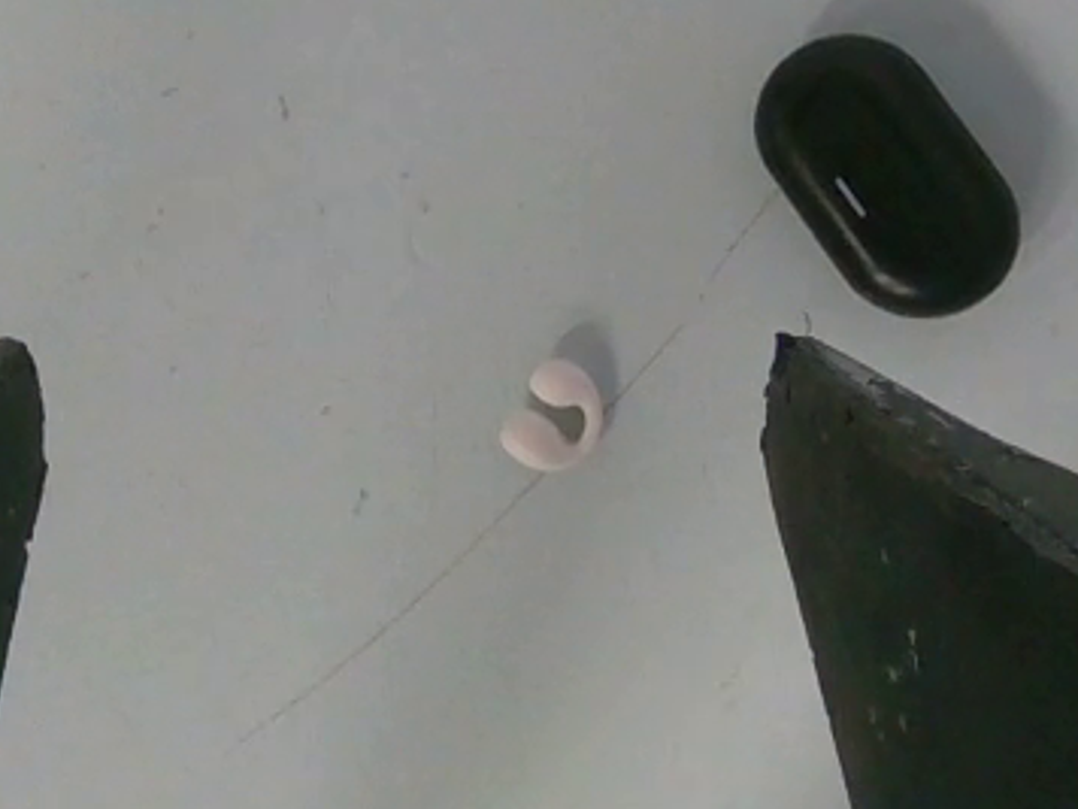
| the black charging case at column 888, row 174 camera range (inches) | 11 |
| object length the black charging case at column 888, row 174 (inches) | 3 |
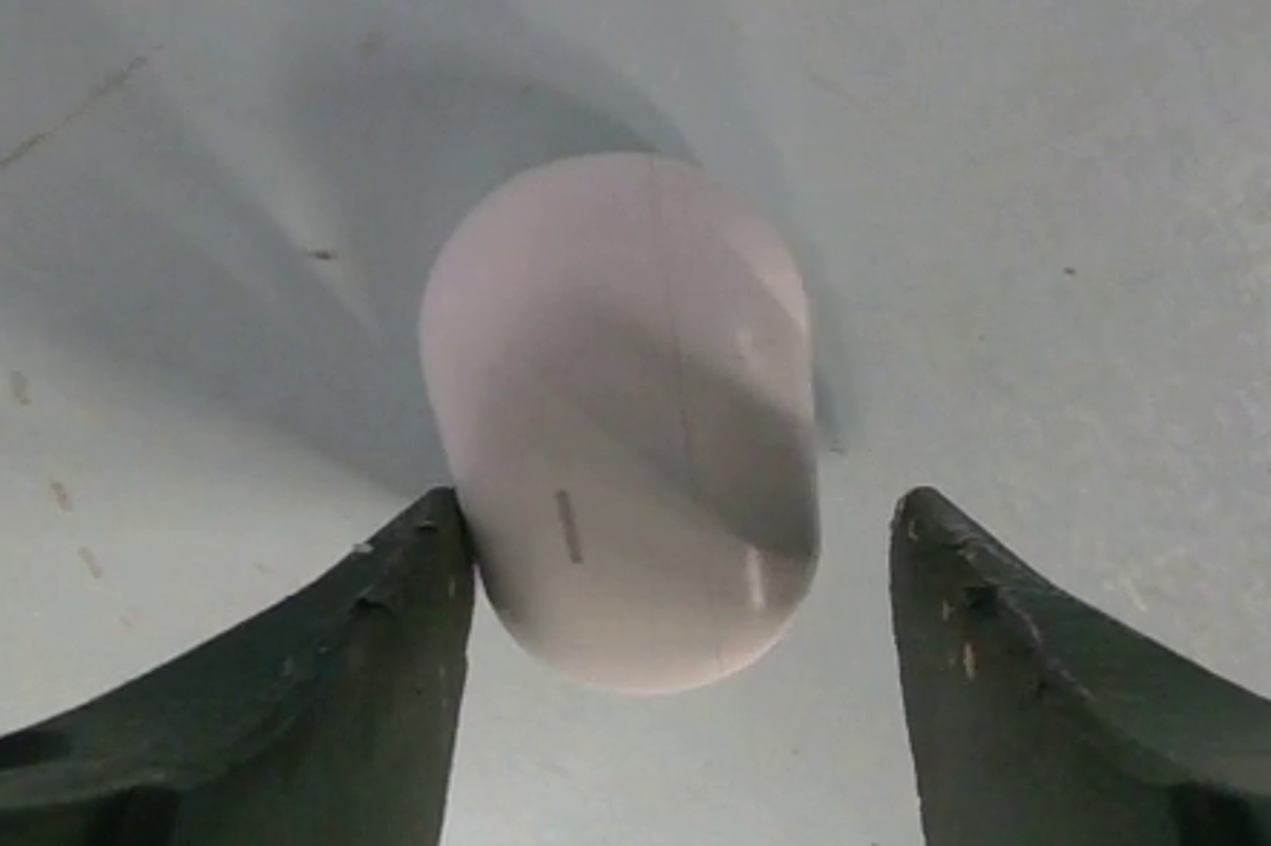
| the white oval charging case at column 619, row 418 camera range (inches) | 5 |
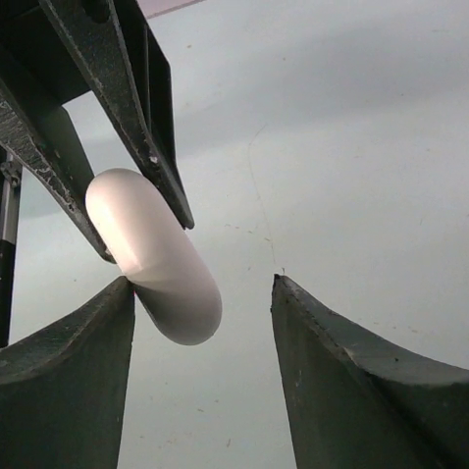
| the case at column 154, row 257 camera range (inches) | 5 |
